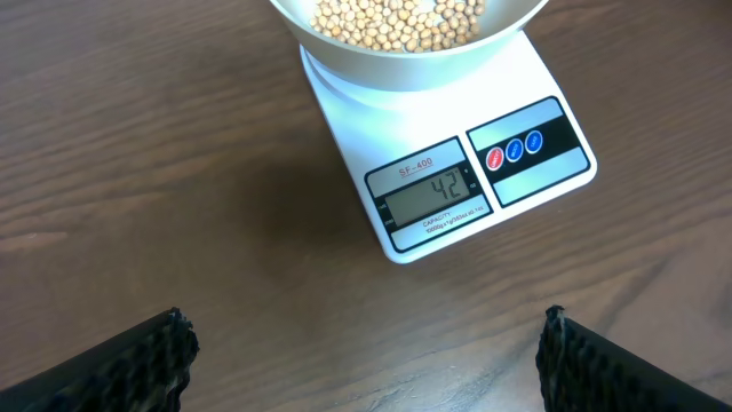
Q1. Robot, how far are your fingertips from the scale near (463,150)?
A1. ~172mm.

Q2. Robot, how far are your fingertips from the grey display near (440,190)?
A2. ~155mm.

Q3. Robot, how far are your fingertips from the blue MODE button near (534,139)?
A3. ~199mm.

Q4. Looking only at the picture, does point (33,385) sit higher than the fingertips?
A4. No.

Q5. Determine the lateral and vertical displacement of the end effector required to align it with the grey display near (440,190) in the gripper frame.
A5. Right by 46mm, down by 22mm.

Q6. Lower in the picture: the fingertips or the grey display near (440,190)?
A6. The fingertips.

